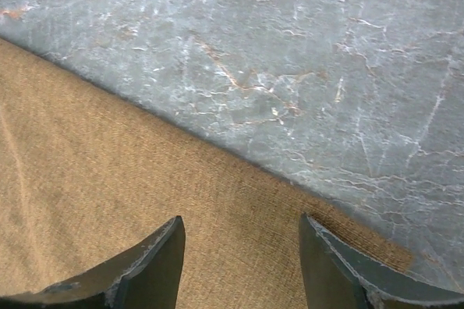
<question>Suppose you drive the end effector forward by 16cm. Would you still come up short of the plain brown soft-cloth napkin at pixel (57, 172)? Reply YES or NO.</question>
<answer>NO.</answer>
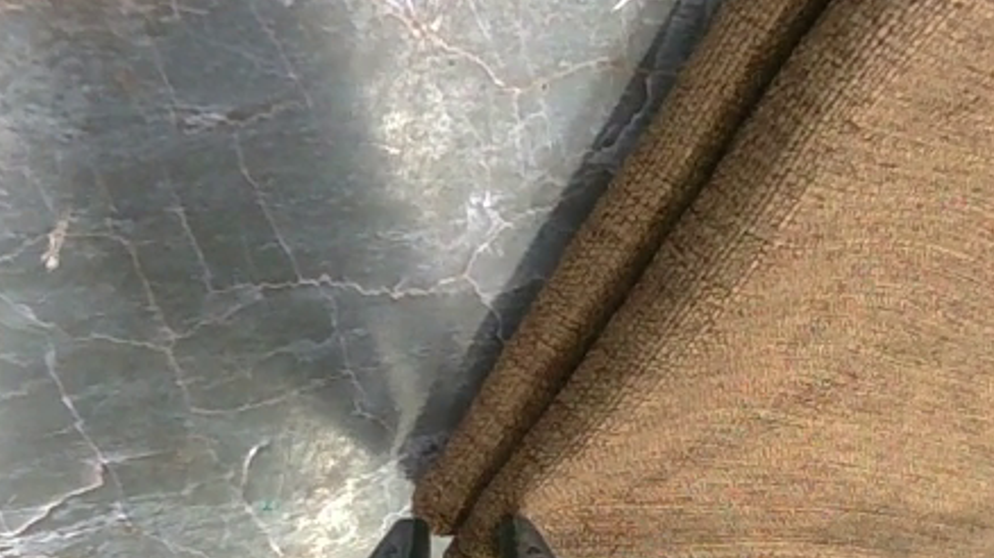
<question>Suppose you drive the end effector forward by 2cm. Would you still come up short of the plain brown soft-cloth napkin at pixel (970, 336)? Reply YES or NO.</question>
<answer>YES.</answer>
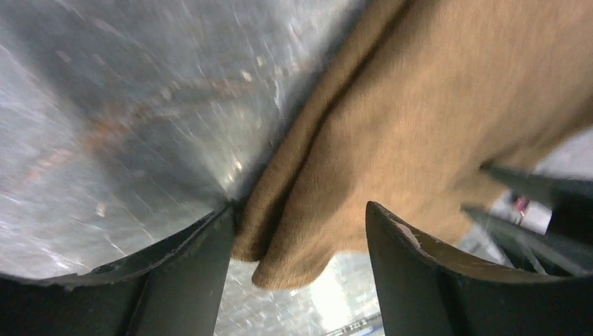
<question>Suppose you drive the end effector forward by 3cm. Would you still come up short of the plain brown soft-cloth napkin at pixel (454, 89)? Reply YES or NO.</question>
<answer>YES.</answer>
